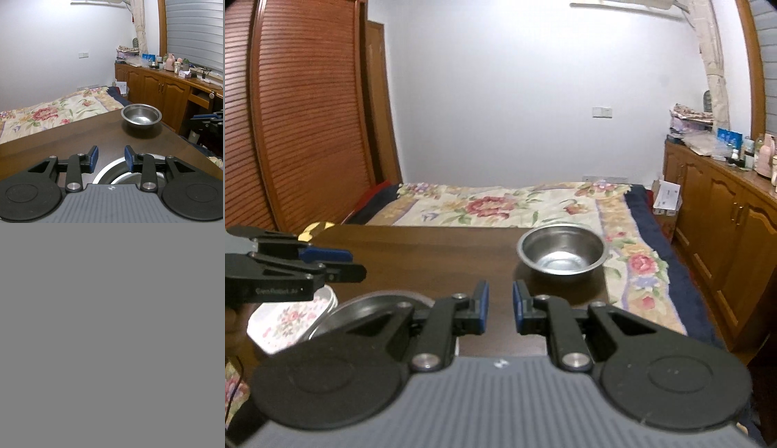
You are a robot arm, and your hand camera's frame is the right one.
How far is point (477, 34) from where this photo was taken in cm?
175.3

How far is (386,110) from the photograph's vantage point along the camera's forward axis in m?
2.136

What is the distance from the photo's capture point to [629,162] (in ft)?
6.644

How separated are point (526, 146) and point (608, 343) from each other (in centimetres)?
223.7

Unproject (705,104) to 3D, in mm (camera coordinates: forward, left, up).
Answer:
(1499, -1755, 1059)

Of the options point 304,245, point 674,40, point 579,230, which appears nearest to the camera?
point 304,245

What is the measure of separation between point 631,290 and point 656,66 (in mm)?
2017

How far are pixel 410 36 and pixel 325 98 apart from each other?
1495 millimetres

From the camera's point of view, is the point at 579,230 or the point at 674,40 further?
the point at 674,40

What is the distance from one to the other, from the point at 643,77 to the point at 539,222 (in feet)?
5.567

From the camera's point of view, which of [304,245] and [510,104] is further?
[510,104]

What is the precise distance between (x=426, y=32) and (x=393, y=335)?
103.76 inches

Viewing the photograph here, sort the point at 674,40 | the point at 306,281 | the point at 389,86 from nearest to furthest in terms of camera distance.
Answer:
1. the point at 306,281
2. the point at 674,40
3. the point at 389,86

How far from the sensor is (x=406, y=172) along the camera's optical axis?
2525mm

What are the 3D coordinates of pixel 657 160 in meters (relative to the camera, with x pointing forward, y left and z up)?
(1.944, -1.377, 0.602)

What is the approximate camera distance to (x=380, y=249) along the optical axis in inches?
18.40

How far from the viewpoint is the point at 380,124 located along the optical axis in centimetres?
207.1

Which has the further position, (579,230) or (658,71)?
(658,71)

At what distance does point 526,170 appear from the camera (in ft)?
7.446

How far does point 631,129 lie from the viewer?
189.4 cm

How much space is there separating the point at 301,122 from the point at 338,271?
114.7cm

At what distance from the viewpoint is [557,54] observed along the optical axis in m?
1.742

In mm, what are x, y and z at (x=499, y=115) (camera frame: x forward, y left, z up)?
(2088, 45, 972)
